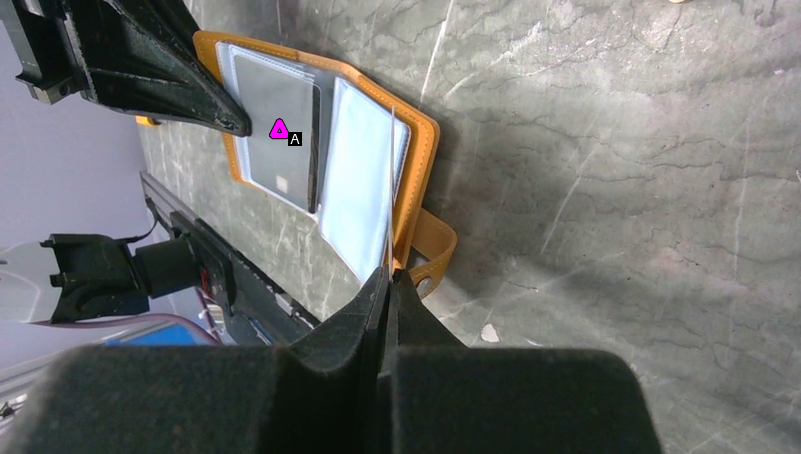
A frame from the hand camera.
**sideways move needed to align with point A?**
left by 6.7 cm

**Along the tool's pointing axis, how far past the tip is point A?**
10.7 cm

